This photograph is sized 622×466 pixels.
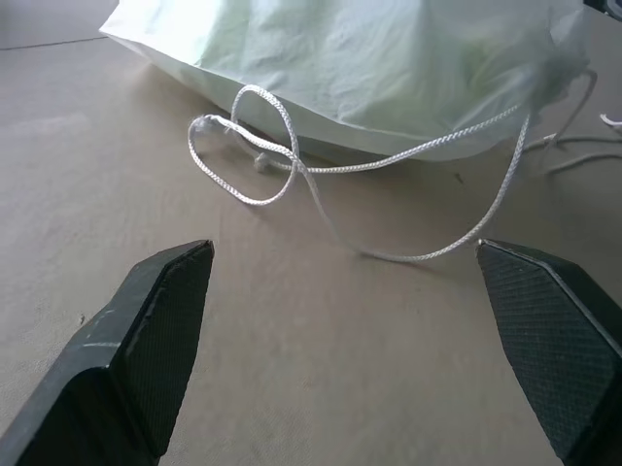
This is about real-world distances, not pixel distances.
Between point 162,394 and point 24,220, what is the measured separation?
0.134m

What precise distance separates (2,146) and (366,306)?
187 mm

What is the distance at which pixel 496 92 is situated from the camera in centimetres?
15.1

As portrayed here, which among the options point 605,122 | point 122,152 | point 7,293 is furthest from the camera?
point 605,122

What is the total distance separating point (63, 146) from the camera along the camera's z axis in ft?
0.618

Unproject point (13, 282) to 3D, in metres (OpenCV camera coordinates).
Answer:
(-0.111, 0.018, 0.141)

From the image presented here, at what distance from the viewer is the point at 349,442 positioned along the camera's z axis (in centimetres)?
13.1

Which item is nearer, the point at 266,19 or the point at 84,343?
the point at 84,343

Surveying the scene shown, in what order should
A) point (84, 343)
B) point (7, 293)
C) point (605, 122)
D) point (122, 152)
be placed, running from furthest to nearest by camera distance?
point (605, 122) > point (122, 152) > point (7, 293) > point (84, 343)

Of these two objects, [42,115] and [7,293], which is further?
[42,115]

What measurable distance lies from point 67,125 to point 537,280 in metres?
0.220

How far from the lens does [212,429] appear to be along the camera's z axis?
0.406 ft

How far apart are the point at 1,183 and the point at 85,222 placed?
4.3cm

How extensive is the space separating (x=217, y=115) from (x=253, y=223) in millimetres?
84

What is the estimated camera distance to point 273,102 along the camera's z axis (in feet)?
0.565

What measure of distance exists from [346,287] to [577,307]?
0.111m

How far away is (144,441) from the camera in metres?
0.064

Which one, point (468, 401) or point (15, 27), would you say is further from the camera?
point (15, 27)

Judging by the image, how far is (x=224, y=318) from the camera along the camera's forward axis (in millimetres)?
150

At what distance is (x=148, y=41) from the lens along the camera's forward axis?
0.202 metres

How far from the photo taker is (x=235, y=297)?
15.7 centimetres

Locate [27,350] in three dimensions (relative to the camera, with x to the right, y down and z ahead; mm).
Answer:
(-96, 40, 128)

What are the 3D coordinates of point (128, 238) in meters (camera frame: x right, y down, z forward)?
(-0.079, 0.002, 0.165)
